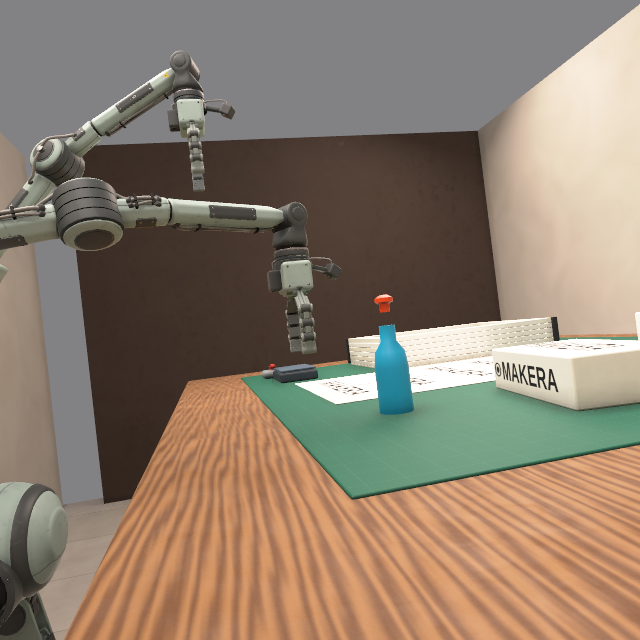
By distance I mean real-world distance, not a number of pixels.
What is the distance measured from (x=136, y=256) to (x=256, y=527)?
3.051 meters

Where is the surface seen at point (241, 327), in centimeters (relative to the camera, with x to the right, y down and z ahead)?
(-50.9, 4.9, 341.8)

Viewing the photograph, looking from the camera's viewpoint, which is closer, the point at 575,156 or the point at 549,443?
the point at 549,443

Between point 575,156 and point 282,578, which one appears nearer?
point 282,578

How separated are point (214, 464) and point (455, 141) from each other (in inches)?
139.30

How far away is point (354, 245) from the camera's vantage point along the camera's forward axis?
141.78 inches

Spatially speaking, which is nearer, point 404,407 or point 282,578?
point 282,578

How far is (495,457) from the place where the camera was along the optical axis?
0.643m

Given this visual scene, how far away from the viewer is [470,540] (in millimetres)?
428

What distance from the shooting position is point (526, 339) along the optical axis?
201.2cm

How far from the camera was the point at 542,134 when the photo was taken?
3145 millimetres

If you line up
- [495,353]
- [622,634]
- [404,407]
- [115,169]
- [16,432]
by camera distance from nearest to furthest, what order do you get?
[622,634] → [404,407] → [495,353] → [16,432] → [115,169]

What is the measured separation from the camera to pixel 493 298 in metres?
3.804

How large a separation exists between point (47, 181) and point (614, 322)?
269.8 centimetres

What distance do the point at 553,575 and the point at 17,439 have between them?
2898mm

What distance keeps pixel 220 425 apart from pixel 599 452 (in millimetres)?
766

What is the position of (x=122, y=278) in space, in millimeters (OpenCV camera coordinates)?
(-1229, -258, 3277)

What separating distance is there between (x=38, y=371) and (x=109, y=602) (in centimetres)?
311.4

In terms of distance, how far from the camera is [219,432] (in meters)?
1.068

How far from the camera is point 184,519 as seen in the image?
0.562 m

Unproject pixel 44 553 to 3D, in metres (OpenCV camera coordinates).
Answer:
(-0.442, 0.375, 0.846)

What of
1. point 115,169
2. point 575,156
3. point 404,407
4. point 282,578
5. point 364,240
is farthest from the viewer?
point 364,240

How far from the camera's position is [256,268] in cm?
345.4
